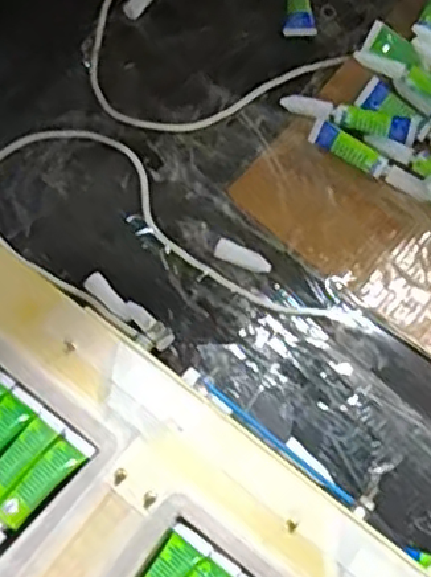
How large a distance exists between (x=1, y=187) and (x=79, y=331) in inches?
4.57

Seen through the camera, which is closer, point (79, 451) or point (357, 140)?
point (79, 451)

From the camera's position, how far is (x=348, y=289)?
0.440 meters

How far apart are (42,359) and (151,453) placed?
70mm

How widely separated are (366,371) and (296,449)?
0.058 m

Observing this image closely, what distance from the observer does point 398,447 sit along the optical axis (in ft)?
1.376

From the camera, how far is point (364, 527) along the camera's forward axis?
14.67 inches

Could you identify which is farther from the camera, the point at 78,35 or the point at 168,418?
the point at 78,35

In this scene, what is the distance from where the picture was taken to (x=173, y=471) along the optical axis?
1.252 feet

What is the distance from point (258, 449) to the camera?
0.385 metres

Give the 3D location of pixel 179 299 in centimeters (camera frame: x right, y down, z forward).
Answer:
(-2.0, 0.6, 44.3)

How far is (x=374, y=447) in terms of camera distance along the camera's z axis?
42.1cm

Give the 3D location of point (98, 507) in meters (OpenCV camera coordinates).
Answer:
(-0.053, 0.100, 0.377)

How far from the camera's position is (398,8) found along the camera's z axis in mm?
493

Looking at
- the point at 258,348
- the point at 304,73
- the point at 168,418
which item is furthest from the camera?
the point at 304,73

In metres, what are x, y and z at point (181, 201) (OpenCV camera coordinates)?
(-0.019, -0.050, 0.459)

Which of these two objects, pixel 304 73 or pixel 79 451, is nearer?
pixel 79 451

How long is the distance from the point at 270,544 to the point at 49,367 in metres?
0.134

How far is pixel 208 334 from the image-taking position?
17.29 inches

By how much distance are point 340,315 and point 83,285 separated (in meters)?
0.142

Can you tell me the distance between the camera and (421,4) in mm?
486

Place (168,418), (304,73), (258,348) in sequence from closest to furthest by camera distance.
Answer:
(168,418), (258,348), (304,73)

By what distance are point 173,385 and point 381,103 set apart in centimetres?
20.9
